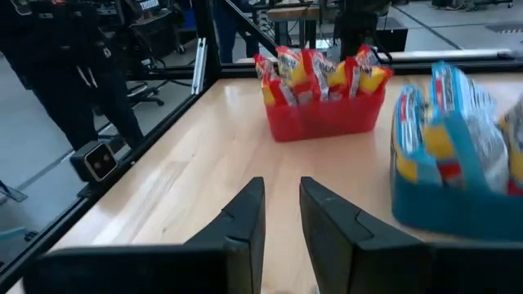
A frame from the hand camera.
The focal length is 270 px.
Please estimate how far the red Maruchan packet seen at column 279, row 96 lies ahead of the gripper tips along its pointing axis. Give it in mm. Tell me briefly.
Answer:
I'd say 295 mm.
